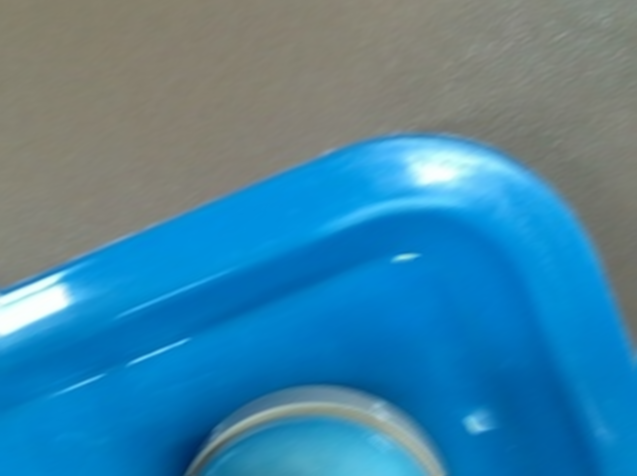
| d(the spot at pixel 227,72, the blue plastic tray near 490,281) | 0.08 meters. |
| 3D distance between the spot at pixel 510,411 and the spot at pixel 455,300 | 0.03 meters. |
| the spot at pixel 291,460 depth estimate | 0.13 meters. |
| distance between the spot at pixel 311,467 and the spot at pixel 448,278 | 0.05 meters. |
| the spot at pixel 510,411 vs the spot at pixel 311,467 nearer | The spot at pixel 311,467. |
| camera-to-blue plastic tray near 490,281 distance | 0.14 meters. |
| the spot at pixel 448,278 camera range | 0.16 meters. |
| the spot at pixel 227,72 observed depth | 0.16 meters. |
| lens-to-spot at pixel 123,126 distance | 0.16 meters. |
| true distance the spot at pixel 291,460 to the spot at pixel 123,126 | 0.08 meters. |
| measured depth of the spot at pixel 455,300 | 0.16 meters. |
